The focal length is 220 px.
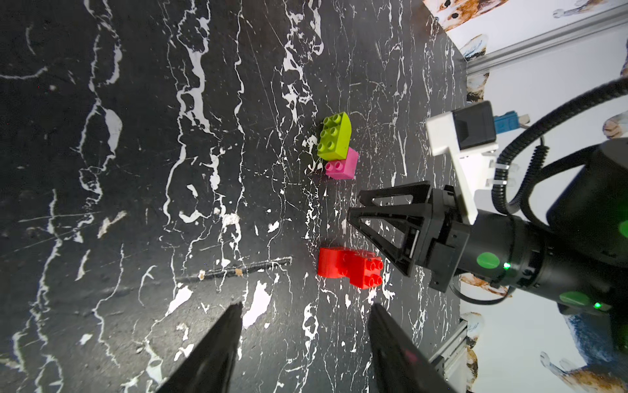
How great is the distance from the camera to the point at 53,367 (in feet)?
0.445

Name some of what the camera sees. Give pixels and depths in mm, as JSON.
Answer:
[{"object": "joined green brick", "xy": [334, 136], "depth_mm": 247}, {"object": "red bricks", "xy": [350, 267], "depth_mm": 258}]

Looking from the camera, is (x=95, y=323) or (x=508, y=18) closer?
(x=95, y=323)

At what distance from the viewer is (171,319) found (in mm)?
175

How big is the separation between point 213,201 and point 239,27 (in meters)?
0.154

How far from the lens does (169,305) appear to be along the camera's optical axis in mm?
174

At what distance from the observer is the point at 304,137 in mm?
257

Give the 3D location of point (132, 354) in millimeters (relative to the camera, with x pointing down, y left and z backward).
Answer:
(111, 127, -160)

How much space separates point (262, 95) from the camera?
22.2cm

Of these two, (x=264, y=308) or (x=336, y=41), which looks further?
(x=336, y=41)

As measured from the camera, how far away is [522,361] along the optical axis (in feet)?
1.912

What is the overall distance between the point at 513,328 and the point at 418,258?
2.243 feet

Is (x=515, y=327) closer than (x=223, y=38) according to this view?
No

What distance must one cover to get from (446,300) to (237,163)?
24.37 inches

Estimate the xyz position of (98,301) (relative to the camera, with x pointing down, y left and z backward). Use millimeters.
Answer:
(69, 140, -148)

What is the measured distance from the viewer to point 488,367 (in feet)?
2.076

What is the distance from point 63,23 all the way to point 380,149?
0.351m

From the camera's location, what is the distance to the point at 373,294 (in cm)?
35.1
